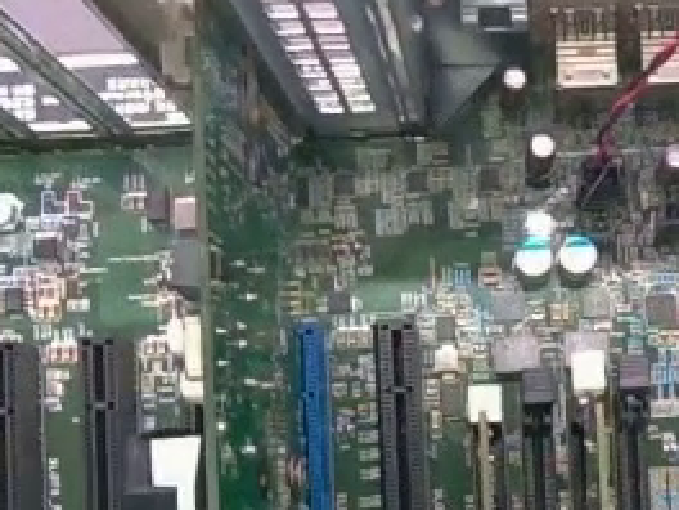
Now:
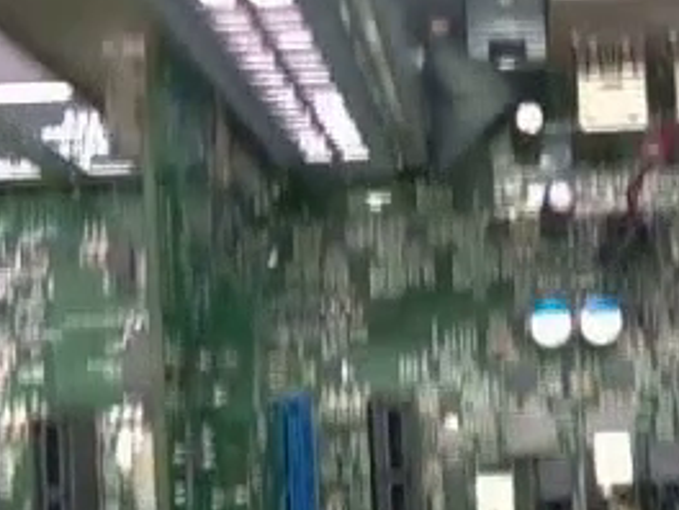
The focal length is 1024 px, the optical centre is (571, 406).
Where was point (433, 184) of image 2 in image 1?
[430, 139]
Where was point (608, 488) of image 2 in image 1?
[584, 393]
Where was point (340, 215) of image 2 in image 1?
[349, 166]
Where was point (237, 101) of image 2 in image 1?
[266, 51]
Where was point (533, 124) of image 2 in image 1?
[518, 82]
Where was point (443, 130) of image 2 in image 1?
[439, 91]
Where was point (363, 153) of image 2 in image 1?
[371, 105]
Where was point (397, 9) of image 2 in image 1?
out of view
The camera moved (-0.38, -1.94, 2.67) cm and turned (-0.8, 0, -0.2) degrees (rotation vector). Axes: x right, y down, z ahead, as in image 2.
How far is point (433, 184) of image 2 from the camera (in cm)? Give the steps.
In image 1: (430, 139)
Lens distortion: small
With the camera's turn undone = (430, 139) rotated by (0.8, 0, 0.2) degrees = (430, 123)
Parallax in y = 123 − 184 = -61 px
Pixels from centre = 123 − 406 = -283 px
Depth = (focal length × move down − pixels from centre × move ahead) ÷ parallax = (1024 × (-1.94) − (-283) × 2.67) ÷ (-61) = (-1986.56 − (-755.61)) ÷ (-61) = -1230.95 ÷ (-61) = 20.2 cm
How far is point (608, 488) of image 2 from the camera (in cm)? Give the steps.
In image 1: (584, 393)
Lens distortion: small
With the camera's turn undone = (584, 393) rotated by (0.8, 0, 0.2) degrees = (584, 379)
Parallax in y = 379 − 488 = -109 px
Pixels from centre = 379 − 406 = -27 px
Depth = (focal length × move down − pixels from centre × move ahead) ÷ parallax = (1024 × (-1.94) − (-27) × 2.67) ÷ (-109) = (-1986.56 − (-72.09)) ÷ (-109) = -1914.47 ÷ (-109) = 17.6 cm
